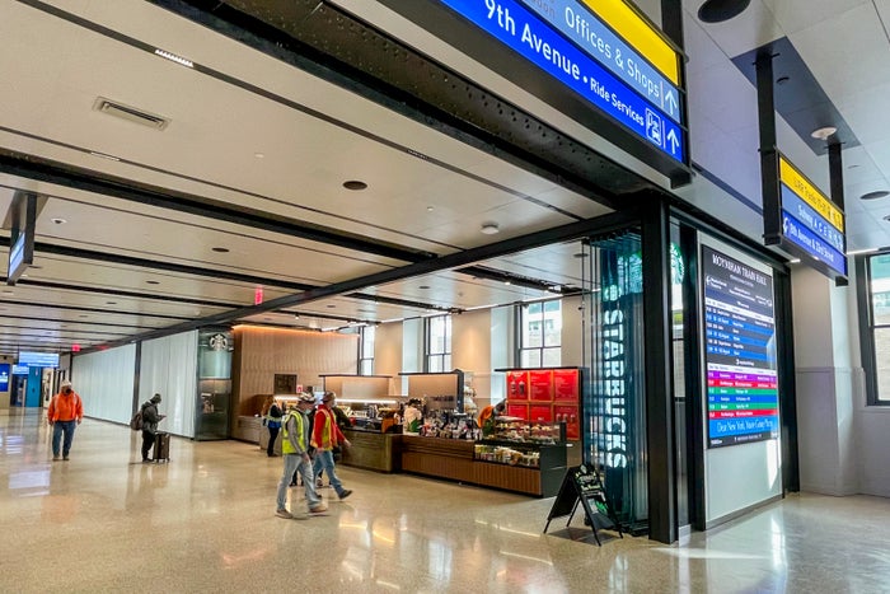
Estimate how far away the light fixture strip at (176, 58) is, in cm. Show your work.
Opposite edges: (154, 50), (194, 66)
Real size: about 25.3 cm
Size in the image = sqrt((194 - 154)^2 + (66 - 50)^2) = 43 px
Focal length: about 600 px
Distance = focal length * real size / size in the image = 600 * 25.3 / 43 = 353.0 cm
